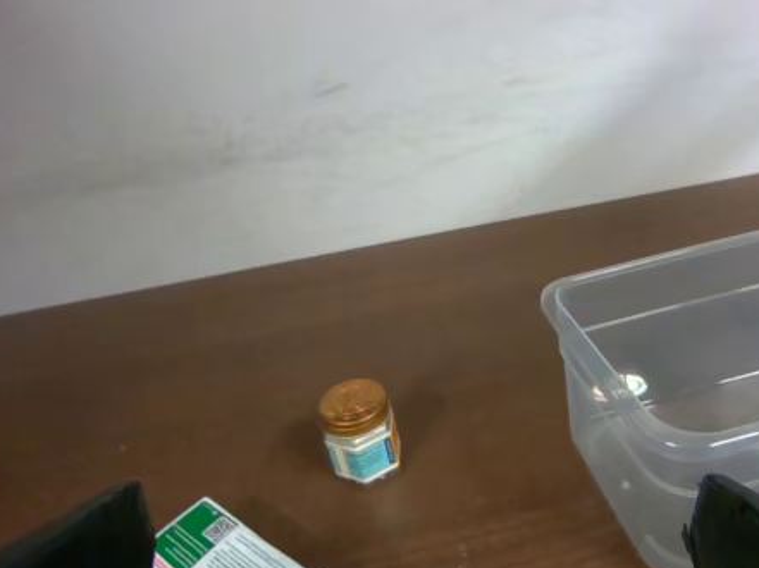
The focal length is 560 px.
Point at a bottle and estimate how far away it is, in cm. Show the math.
Location: (353, 407)
Edge pixels: (347, 381), (372, 481)
Span in pixels = sqrt((372 - 347)**2 + (481 - 381)**2) = 103 px
Actual span ~ 6.1 cm
Depth = focal length * actual span / span in pixels = 560 * 6.1 / 103 = 33.2 cm
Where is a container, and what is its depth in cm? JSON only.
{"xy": [756, 369], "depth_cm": 35.5}
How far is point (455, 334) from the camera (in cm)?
45.6
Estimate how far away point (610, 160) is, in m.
0.61
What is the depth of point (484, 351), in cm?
42.9
